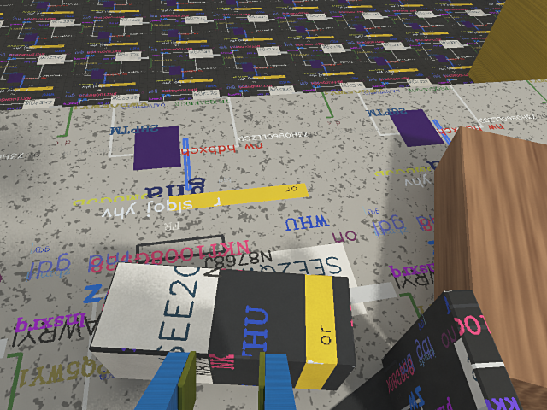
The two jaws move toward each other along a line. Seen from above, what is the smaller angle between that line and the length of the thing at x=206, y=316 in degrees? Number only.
2
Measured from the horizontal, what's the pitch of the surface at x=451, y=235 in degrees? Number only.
90
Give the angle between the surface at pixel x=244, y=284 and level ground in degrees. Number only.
0
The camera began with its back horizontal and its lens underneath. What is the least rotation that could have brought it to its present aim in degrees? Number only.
39
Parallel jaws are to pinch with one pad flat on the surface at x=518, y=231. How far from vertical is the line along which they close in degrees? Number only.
0
